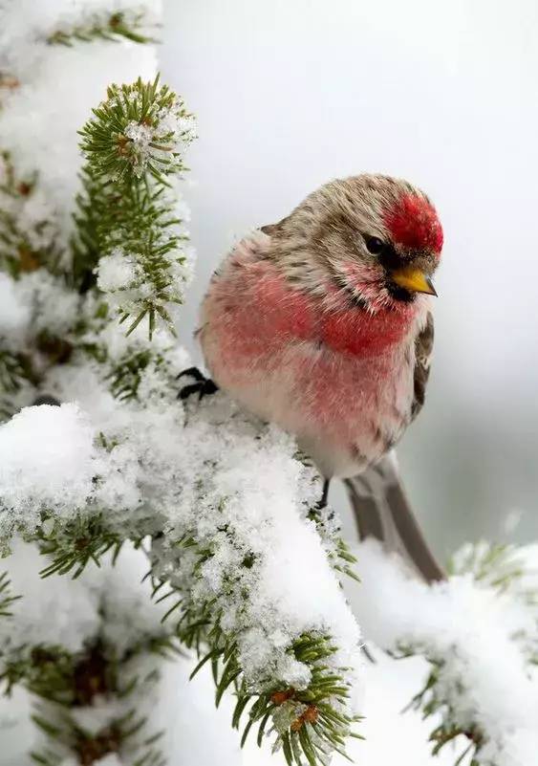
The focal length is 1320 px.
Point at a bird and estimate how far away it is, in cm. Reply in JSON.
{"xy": [335, 337], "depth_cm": 34.5}
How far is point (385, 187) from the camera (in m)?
0.35
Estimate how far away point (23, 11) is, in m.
0.31
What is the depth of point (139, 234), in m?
0.30
